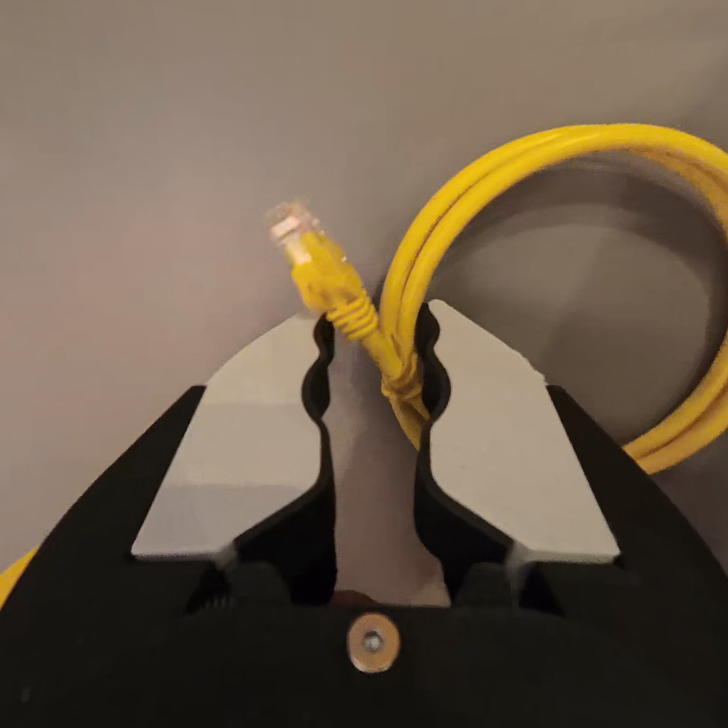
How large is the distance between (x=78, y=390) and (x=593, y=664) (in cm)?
18.8

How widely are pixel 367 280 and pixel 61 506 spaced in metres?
0.17

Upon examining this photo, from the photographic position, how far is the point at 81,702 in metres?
0.05

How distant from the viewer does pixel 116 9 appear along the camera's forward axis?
0.12 m

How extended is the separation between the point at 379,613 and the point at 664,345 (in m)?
0.13

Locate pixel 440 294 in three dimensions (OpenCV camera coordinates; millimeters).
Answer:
(26, -23, 141)

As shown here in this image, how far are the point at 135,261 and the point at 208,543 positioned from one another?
121 millimetres

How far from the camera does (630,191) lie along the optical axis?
0.399ft

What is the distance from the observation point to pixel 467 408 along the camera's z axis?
8.6 cm

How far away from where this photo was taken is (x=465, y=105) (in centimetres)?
12.0

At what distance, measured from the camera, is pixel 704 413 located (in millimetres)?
135

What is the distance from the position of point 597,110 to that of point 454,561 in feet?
0.40

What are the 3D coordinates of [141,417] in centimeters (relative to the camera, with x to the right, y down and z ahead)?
(-8.7, 2.0, 17.5)

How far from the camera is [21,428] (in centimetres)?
18.5

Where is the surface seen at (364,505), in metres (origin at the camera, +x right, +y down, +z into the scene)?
(0.001, 0.055, 0.175)

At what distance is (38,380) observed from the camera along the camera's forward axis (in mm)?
175

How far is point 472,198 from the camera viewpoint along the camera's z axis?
106 mm
